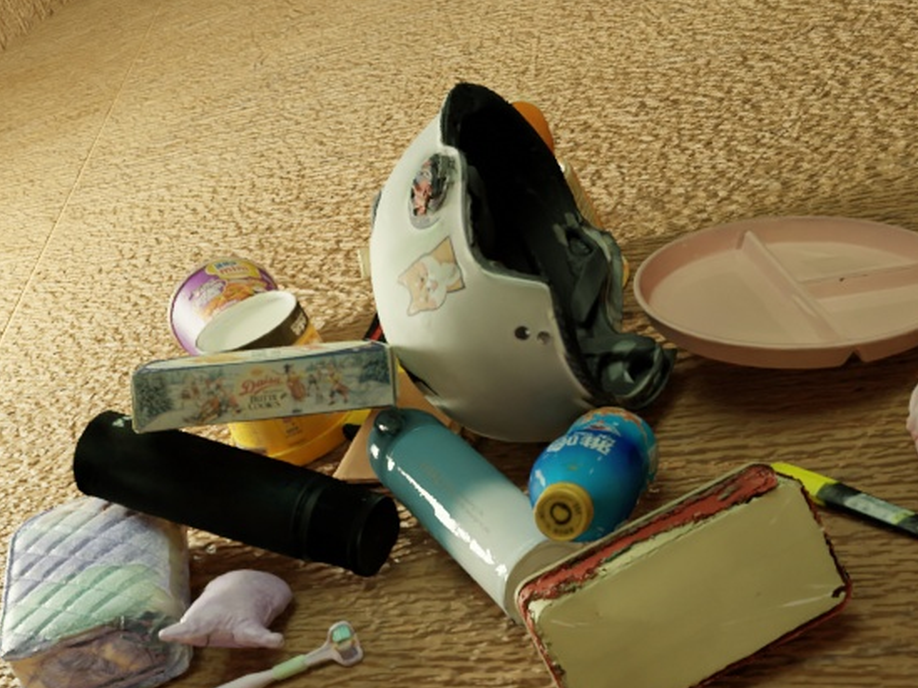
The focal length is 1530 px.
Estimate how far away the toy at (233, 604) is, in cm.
105.4
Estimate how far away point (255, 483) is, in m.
1.088
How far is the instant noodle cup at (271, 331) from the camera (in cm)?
127.6
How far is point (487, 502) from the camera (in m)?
0.983
